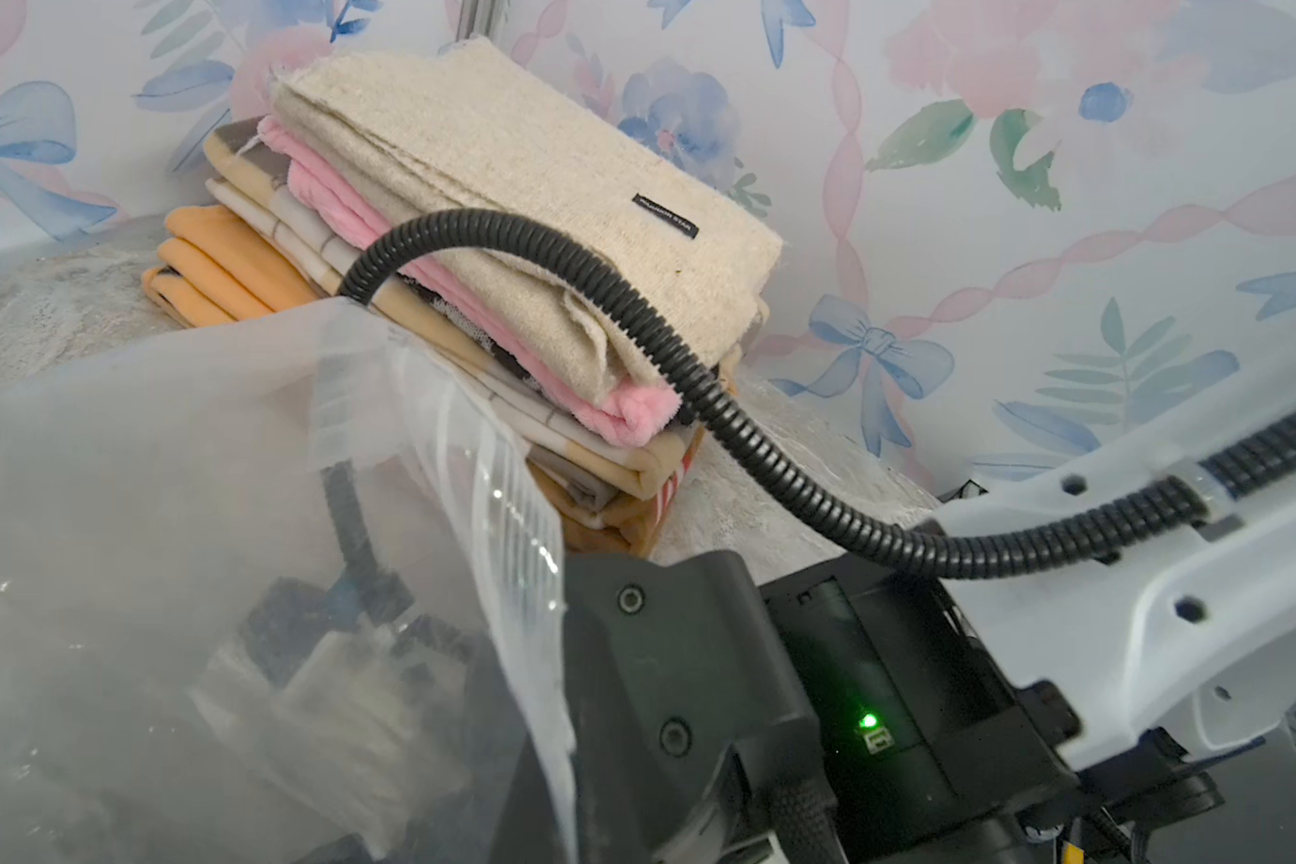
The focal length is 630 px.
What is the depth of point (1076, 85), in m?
0.493
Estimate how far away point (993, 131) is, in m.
0.535
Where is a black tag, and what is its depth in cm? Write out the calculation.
Location: (680, 223)
Opposite edges: (635, 195), (697, 233)
Apparent size = √((697 − 635)² + (233 − 195)²) = 73 px
True size ≈ 4.9 cm
Distance from the camera = focal length × true size ÷ apparent size = 630 × 4.9 ÷ 73 = 42.3 cm
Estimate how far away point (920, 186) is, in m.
0.581
